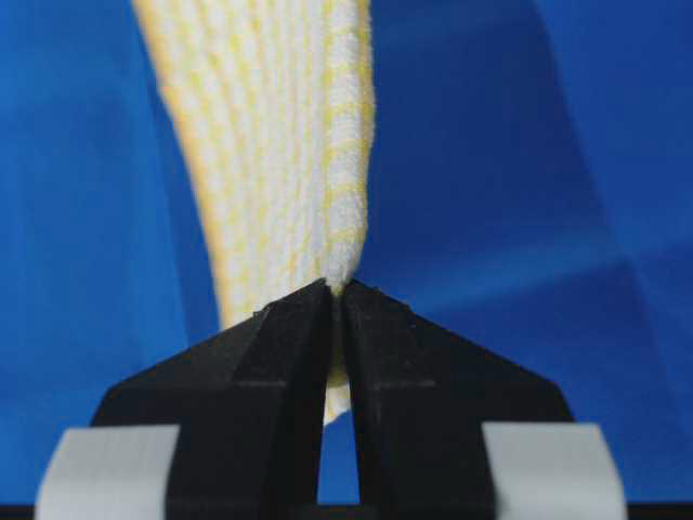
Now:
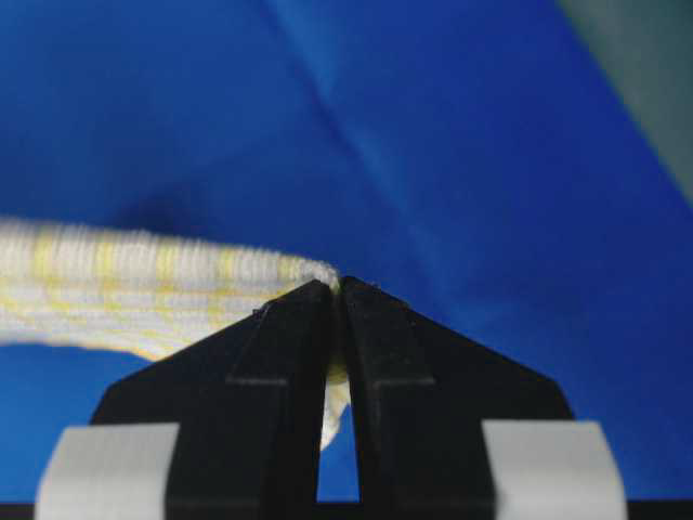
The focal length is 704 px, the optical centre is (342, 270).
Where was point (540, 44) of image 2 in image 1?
out of view
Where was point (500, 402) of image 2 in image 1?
on the gripper
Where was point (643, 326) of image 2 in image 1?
out of view
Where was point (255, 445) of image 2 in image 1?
on the gripper
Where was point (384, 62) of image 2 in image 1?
out of view
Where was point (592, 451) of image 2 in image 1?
on the gripper
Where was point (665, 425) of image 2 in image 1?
out of view
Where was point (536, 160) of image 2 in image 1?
out of view
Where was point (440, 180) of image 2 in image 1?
out of view
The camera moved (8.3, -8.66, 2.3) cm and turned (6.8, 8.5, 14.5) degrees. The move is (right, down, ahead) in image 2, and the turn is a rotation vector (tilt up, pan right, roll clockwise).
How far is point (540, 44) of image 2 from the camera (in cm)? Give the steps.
Match in image 1: out of view, so can't triangulate
Depth ≈ 34.6 cm
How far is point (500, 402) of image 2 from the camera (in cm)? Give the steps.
Match in image 1: it moves with the camera, so can't triangulate
Depth ≈ 8.2 cm
